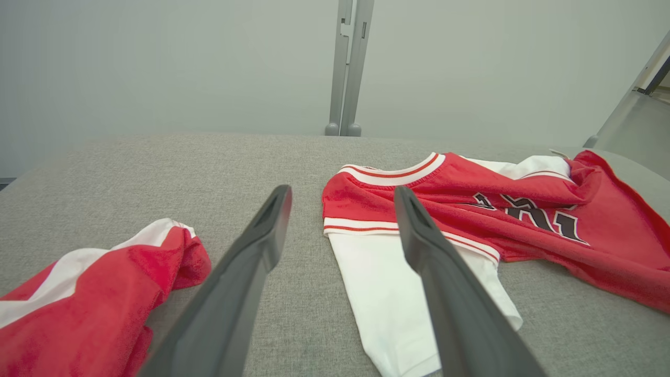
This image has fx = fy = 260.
1. Can you tell how far the spot at pixel (155, 299) is from the camera, in millimeters?
149 mm
2. Can you tell how far the spot at pixel (593, 39) is from the camera, in millimeters?
690 mm
3. Can you tell how far the spot at pixel (231, 25) is from the camera, in millimeters?
567 mm
